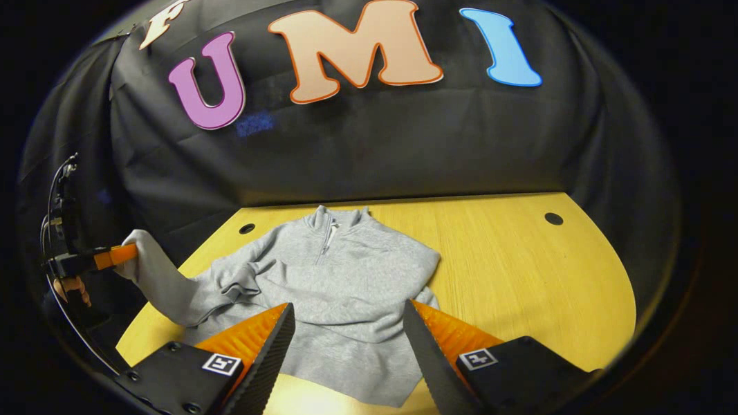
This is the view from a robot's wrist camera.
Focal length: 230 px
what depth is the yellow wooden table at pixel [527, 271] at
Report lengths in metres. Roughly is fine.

Maybe 0.31 m.

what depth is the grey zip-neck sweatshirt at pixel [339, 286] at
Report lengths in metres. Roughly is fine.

Maybe 0.37 m.

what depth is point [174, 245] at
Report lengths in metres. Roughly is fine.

Maybe 0.62 m.

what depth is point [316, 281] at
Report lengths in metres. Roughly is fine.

Maybe 0.39 m.

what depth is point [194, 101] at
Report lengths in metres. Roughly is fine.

Maybe 0.42 m.

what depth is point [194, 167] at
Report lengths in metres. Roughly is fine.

Maybe 0.58 m.

